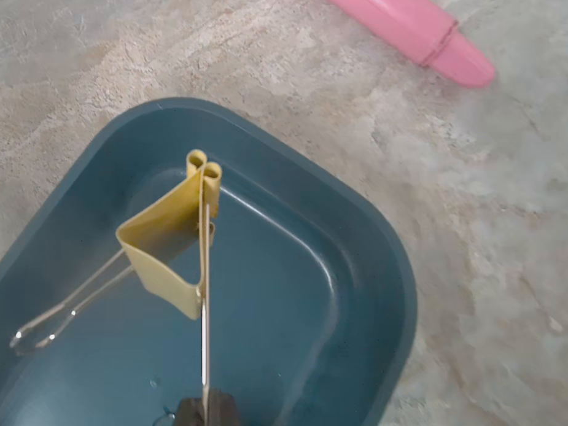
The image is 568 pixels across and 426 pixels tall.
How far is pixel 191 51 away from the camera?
26.9cm

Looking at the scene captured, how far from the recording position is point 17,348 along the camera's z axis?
0.201 meters

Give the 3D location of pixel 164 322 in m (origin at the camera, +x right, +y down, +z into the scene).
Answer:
(-0.068, 0.057, 0.227)

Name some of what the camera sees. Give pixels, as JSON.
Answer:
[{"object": "yellow clip", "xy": [168, 259]}]

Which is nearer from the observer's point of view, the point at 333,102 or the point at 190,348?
the point at 190,348

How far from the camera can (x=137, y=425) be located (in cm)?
21.6

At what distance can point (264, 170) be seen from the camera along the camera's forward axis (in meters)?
0.215

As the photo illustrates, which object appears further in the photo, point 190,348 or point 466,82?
point 466,82

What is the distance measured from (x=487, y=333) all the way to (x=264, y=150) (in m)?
0.167

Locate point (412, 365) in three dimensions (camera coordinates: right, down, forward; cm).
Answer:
(6.8, 7.8, 25.6)

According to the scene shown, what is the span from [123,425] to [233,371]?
2.51 inches

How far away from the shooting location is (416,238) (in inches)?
10.72

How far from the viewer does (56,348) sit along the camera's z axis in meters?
0.212

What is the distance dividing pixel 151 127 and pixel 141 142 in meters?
0.011

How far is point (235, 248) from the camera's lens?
0.800 feet

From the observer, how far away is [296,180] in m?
0.208

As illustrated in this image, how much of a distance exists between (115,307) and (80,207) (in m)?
0.059
